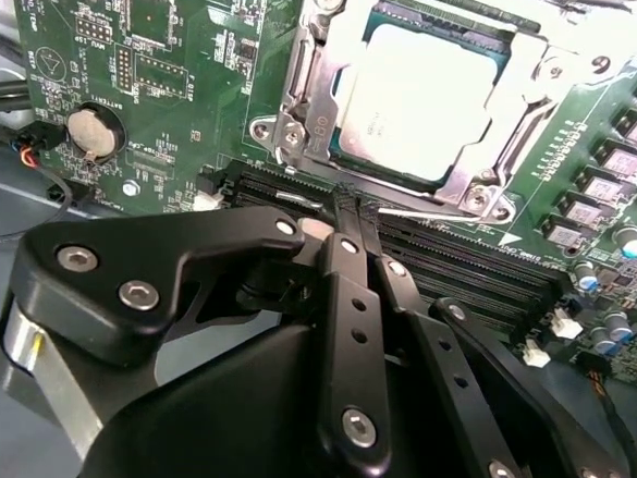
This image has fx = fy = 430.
The picture puts the slot-side locking lever at (427,212) at a depth of 17 cm.
The spot at (0,12) lies at roughly 17 cm from the camera.
The spot at (320,106) sits 14 cm from the camera.
The spot at (368,228) sits 14 cm from the camera.
The camera sees the spot at (491,475) at a depth of 6 cm.
The real-world distance between the spot at (491,475) and the slot-side locking lever at (427,212) is approximately 11 cm.
